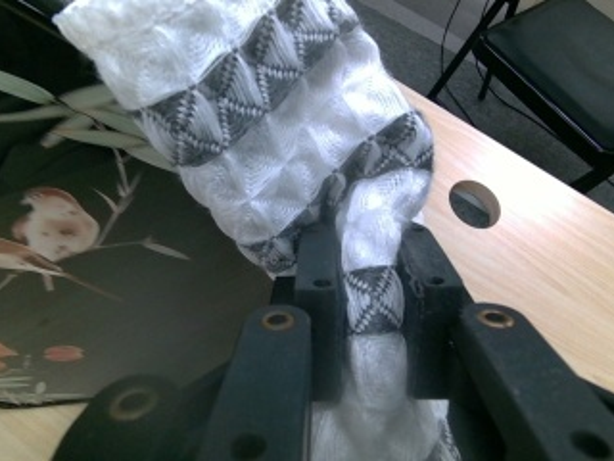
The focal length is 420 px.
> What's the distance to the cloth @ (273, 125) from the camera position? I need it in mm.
97
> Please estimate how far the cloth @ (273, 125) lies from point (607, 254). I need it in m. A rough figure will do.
0.40
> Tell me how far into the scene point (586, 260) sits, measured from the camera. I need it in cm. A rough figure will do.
36
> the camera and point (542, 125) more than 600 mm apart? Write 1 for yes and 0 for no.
1
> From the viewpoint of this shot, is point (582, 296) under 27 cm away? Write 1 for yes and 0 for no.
0
